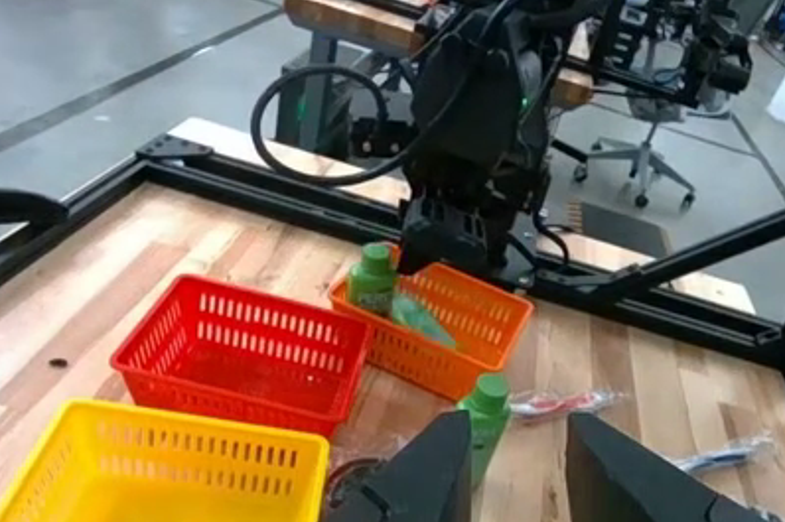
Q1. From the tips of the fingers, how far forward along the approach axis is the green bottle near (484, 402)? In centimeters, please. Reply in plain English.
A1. I'd say 27.6 centimetres.

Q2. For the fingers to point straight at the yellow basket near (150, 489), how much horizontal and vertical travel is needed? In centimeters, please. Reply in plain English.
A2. 20.2 centimetres to the left and 16.5 centimetres down to line up with the yellow basket near (150, 489).

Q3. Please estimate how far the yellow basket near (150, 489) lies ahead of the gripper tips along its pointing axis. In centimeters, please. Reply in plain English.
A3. 24.0 centimetres or so.

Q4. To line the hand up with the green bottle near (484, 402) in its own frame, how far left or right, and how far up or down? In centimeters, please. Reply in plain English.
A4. The in-plane displacement from the gripper axis to the green bottle near (484, 402) amounts to 0.4 centimetres to the right and 12.3 centimetres down.

